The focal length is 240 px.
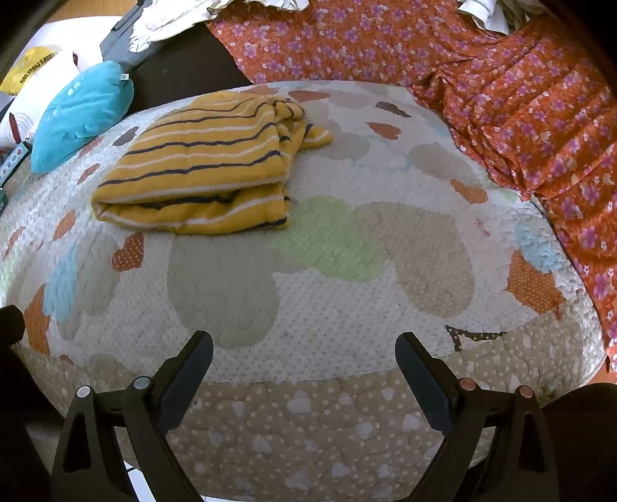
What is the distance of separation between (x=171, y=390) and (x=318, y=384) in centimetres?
8.8

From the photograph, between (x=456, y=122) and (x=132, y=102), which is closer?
(x=456, y=122)

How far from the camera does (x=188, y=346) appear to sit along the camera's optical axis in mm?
90

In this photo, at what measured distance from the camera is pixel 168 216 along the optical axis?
6.69 inches

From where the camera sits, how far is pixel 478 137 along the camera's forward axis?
289 mm

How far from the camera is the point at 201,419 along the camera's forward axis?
113mm

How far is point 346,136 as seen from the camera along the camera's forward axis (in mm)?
294

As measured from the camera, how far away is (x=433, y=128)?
344 millimetres

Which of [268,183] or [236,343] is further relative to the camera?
[268,183]

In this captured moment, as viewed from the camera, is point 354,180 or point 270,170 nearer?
point 270,170

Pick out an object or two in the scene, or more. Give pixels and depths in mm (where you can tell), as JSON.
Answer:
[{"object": "orange floral cloth", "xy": [501, 85]}, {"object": "quilt", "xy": [327, 270], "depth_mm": 170}]

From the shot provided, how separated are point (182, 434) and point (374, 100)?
22.58 inches

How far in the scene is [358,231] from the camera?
19.4 centimetres

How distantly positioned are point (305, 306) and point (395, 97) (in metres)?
0.543

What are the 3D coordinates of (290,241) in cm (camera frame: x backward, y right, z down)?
(-18.4, -1.1, -1.9)

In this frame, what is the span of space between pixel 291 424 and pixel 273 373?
3.4cm

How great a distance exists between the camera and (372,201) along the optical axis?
218mm

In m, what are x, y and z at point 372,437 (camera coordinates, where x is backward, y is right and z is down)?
(-0.111, 0.041, 0.104)
